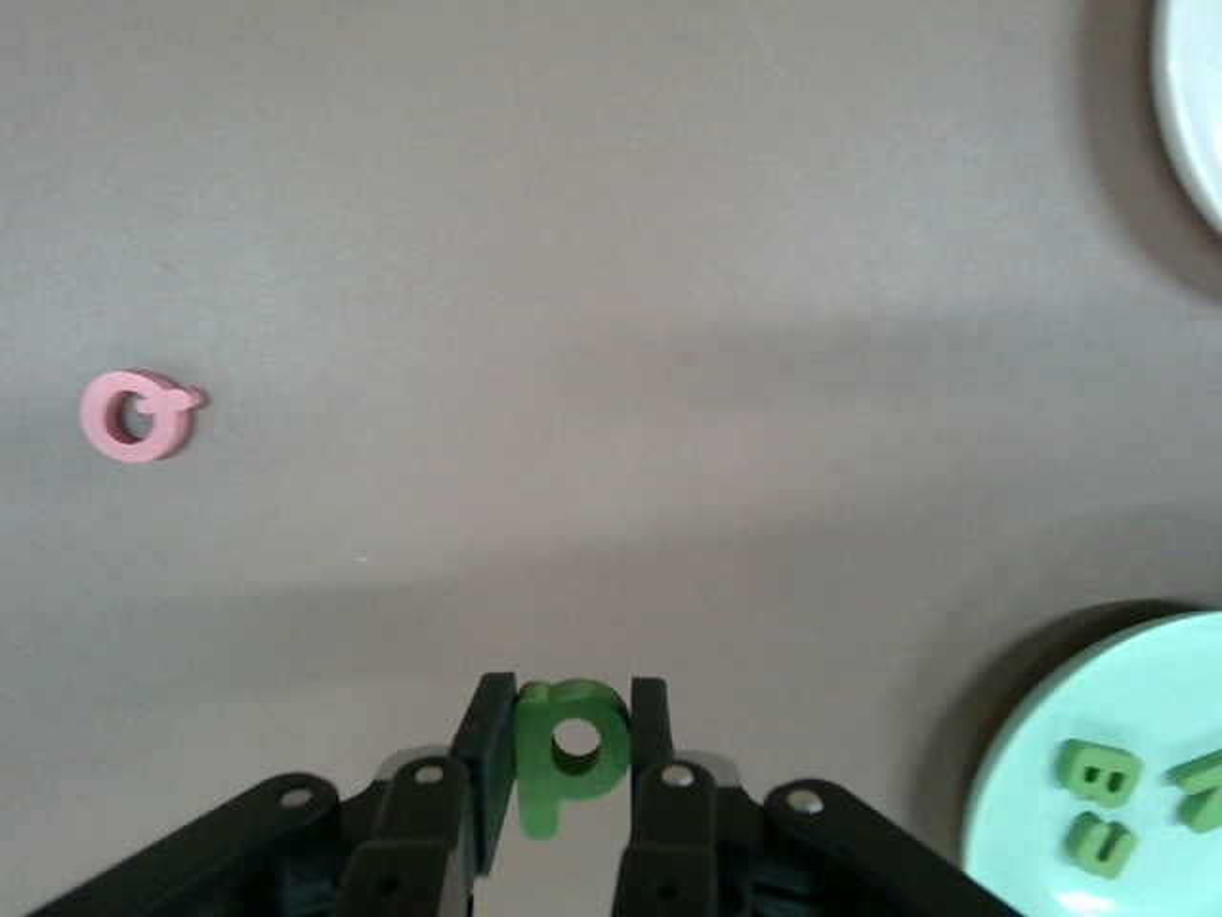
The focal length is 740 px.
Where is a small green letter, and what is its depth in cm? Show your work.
Position in the image: (1100, 774)
Edge pixels: (1057, 760), (1135, 786)
Apparent span = √((1135 − 1057)² + (786 − 760)²) = 82 px
True span ≈ 3.3 cm
Depth = focal length × true span / apparent span = 740 × 3.3 / 82 = 29.8 cm
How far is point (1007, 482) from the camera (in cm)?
29.4
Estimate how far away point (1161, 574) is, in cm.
30.7
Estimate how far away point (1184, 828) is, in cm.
32.6
